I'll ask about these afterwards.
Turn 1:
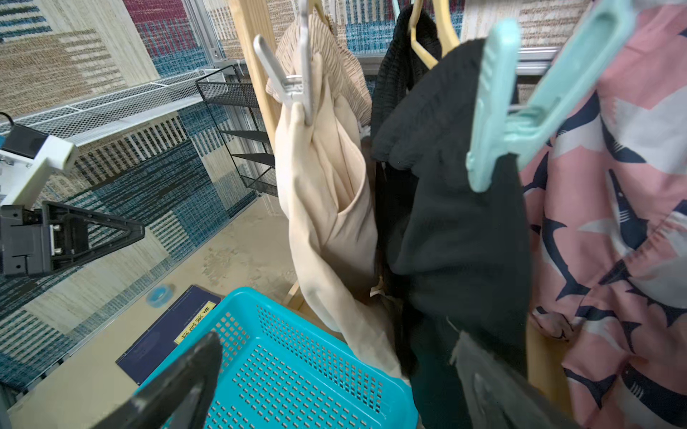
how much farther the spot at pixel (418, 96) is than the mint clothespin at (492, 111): 57 mm
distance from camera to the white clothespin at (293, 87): 160 mm
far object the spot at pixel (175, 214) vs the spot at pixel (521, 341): the spot at pixel (175, 214)
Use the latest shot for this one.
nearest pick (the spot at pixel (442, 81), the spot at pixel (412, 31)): the spot at pixel (442, 81)
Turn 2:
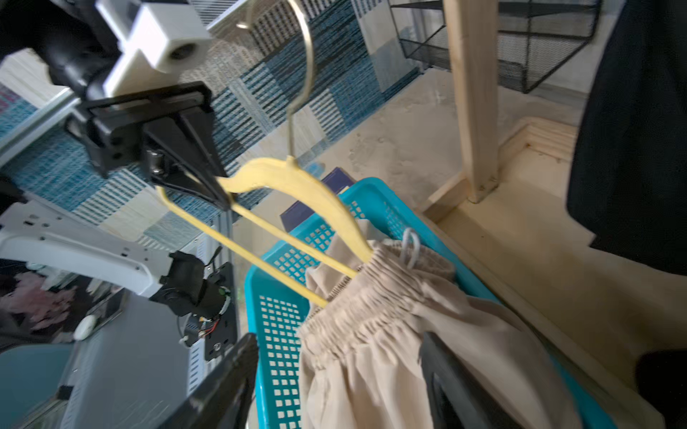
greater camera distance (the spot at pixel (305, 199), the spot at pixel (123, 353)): the spot at pixel (123, 353)
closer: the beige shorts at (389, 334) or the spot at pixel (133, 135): the beige shorts at (389, 334)
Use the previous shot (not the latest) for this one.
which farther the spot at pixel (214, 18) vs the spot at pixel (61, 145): the spot at pixel (214, 18)
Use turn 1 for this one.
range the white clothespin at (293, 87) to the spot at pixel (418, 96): 81 mm
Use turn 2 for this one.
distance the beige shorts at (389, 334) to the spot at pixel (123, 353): 755 mm
